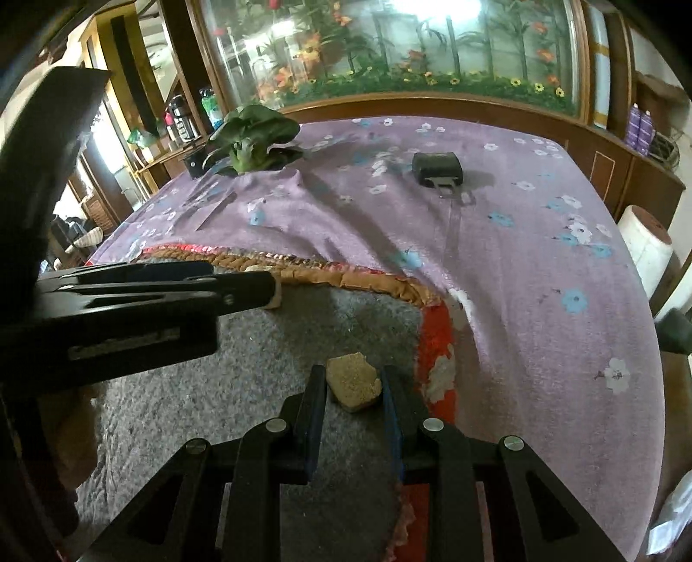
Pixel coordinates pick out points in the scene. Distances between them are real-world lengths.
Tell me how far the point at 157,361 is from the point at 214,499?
0.143 ft

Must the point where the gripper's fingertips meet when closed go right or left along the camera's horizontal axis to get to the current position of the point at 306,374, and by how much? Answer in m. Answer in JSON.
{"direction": "left", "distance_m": 0.023}

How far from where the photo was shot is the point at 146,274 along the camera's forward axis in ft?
0.41

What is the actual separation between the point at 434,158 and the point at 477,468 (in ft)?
0.87

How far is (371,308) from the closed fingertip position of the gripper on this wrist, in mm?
41

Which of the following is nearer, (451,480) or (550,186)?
(451,480)

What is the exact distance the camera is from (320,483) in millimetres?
99

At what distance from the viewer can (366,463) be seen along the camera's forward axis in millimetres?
101

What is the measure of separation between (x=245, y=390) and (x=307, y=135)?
513 mm

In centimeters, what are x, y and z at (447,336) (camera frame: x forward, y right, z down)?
(12.4, 4.9, 1.4)

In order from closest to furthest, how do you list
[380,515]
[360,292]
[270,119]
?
[380,515] < [360,292] < [270,119]

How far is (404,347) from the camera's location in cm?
12.6

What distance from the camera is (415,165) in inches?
9.61

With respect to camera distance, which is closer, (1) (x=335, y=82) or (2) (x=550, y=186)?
(2) (x=550, y=186)

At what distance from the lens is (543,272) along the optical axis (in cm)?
14.9

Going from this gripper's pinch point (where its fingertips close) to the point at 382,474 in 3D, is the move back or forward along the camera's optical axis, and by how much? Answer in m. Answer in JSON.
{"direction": "back", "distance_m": 0.033}

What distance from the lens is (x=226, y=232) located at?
0.791 ft

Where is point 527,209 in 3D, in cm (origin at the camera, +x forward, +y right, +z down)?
(19.2, 16.4, -9.0)

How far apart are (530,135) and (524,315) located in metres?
0.42

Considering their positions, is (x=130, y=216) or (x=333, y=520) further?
(x=130, y=216)

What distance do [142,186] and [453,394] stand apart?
2455 mm

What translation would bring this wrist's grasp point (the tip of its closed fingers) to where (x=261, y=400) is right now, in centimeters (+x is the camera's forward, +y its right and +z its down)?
(0.1, -4.8, 1.3)

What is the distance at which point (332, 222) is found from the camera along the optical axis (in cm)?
20.5

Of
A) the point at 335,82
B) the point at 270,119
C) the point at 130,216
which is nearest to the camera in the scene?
the point at 270,119

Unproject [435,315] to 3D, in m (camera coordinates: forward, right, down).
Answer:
(0.131, 0.044, 0.004)

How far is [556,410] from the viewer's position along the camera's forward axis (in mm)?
97

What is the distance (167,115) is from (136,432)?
2188 mm
